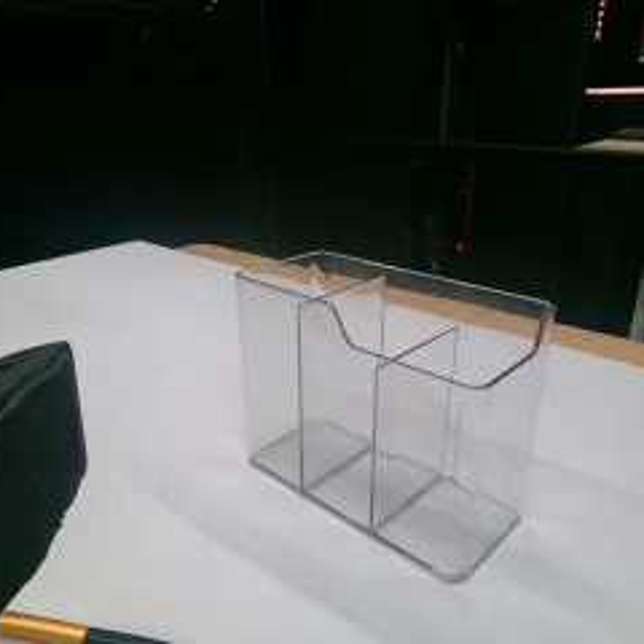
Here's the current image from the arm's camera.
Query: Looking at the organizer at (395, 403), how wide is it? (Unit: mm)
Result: roughly 132 mm
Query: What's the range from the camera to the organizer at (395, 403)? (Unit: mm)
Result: roughly 219 mm
